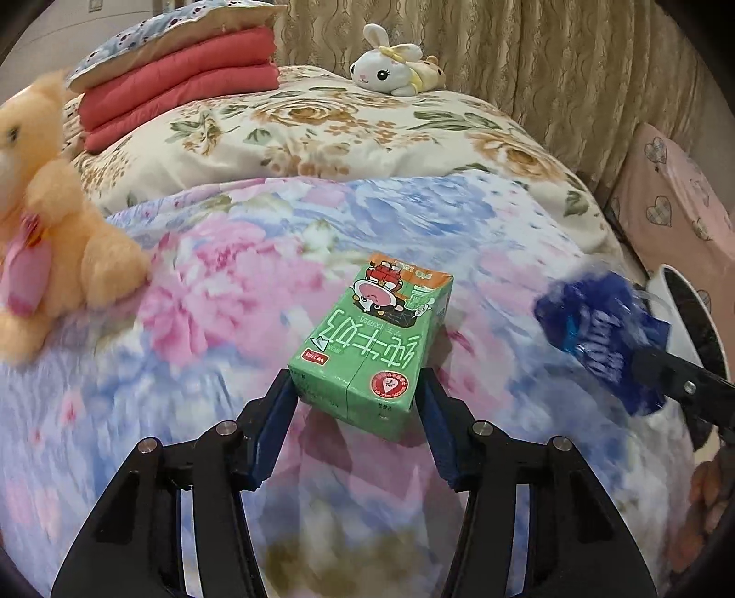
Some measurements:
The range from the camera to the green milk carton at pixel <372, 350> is 10.3 cm.
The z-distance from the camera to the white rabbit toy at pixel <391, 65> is 47.9 cm.
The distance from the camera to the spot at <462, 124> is 36.9 cm.
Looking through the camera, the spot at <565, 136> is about 105.3 cm away.
